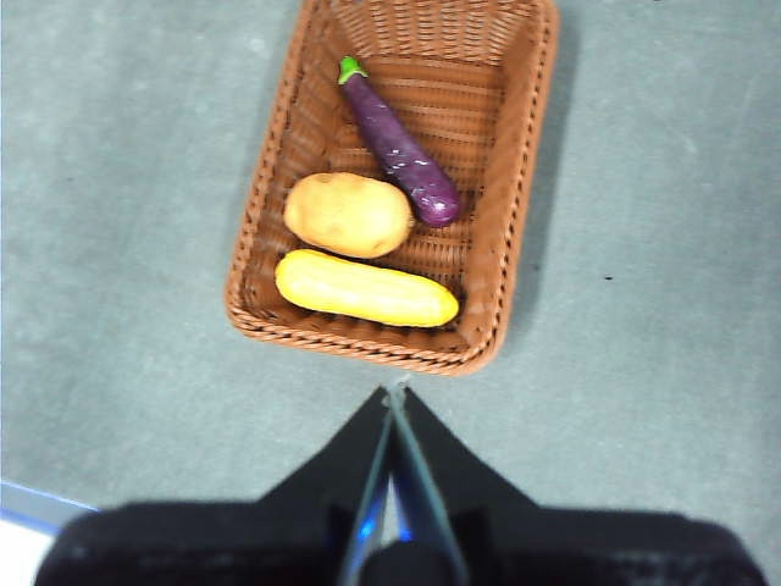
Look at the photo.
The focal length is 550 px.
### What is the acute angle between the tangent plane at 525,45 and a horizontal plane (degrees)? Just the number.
65

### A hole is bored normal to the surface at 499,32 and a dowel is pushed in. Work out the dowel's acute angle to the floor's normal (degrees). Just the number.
74

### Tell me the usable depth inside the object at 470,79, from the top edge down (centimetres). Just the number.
5.6

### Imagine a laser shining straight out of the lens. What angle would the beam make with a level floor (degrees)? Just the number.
75

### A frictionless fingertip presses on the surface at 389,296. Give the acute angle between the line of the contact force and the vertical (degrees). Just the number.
7

